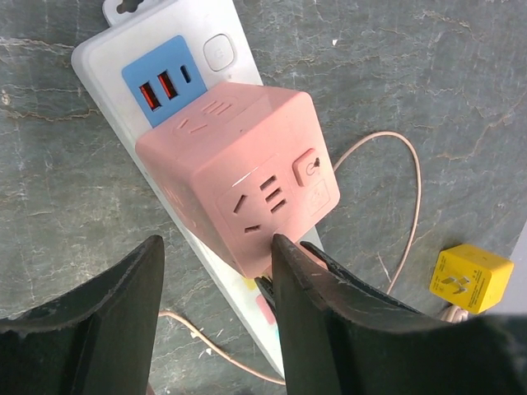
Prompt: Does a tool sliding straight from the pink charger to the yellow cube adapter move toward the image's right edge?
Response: yes

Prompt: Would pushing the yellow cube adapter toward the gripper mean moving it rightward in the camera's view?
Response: no

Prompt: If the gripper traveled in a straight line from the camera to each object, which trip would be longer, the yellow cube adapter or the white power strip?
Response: the yellow cube adapter

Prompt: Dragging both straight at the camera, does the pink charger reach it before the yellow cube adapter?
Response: yes

